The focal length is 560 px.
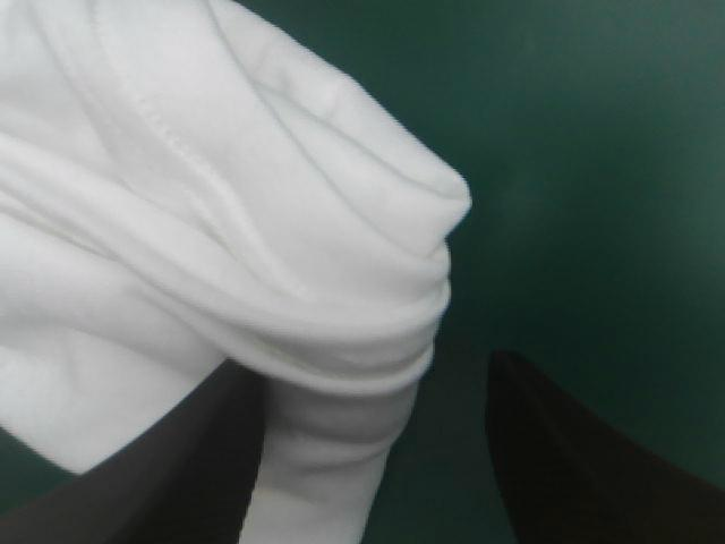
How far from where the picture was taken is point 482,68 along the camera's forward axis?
0.122 meters

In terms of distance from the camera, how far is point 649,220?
11.6cm

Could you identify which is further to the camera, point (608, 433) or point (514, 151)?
point (514, 151)

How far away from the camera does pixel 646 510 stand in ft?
0.211

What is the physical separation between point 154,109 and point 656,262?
103 millimetres

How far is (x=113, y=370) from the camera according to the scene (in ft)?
0.391

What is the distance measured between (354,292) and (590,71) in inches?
2.61

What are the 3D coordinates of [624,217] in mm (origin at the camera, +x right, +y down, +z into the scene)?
(55, -6, 117)

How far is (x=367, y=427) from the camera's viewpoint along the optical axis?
4.62 inches

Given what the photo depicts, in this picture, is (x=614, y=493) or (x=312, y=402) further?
(x=312, y=402)

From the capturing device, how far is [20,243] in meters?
0.109

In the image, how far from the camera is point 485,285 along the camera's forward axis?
131 millimetres

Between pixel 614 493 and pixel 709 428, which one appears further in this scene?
pixel 709 428

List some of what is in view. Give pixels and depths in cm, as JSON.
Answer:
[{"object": "T-shirt", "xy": [228, 228], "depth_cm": 10.5}]

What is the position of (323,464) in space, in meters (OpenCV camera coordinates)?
(-0.008, 0.048, 0.124)

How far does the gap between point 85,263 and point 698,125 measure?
0.399ft

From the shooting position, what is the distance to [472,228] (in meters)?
0.129

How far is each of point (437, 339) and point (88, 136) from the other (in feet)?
0.290
